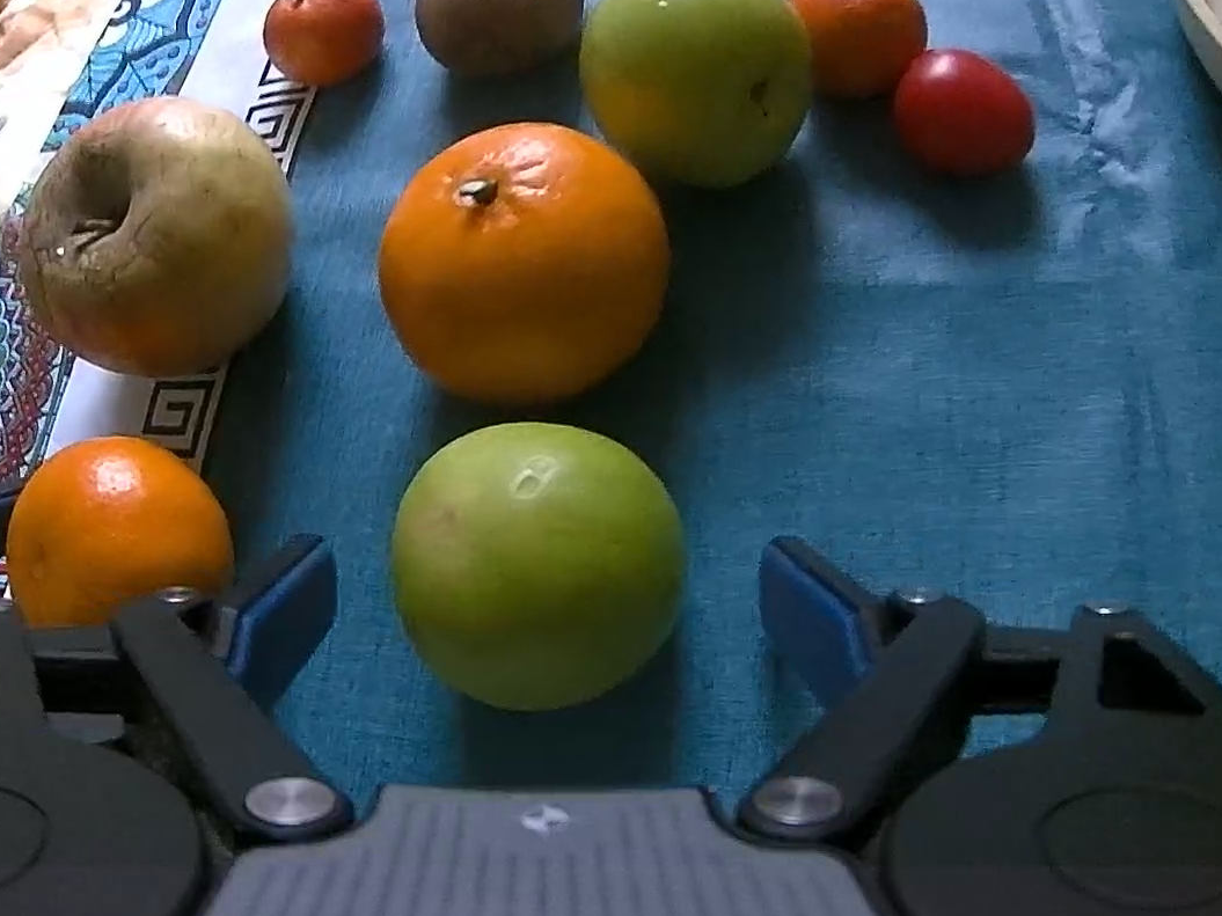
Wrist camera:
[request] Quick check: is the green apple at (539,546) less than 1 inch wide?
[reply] nope
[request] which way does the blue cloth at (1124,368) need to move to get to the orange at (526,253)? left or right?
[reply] left
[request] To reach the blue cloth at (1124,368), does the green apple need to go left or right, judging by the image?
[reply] right
